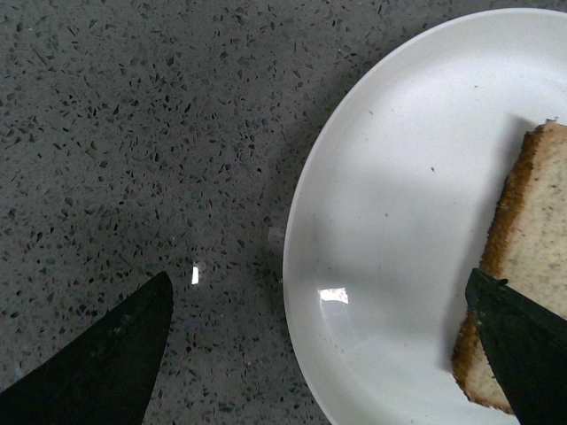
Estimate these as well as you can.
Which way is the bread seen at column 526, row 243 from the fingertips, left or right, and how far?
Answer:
About 7.9 centimeters right.
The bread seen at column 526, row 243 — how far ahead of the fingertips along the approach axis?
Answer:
2.7 centimeters from the fingertips.
